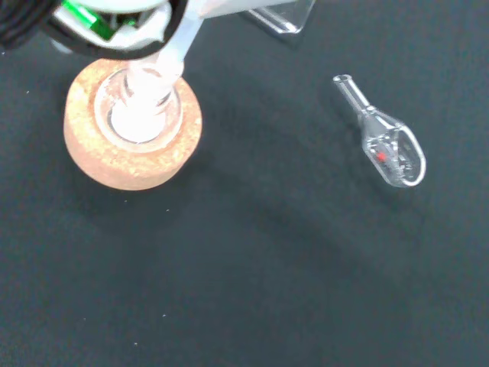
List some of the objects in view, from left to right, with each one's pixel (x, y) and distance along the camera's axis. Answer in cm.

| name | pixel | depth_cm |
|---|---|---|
| round cork stand | [111, 165] | 26.2 |
| clear glass flask | [138, 107] | 25.4 |
| clear plastic container | [286, 19] | 38.7 |
| clear glass scoop | [393, 148] | 37.3 |

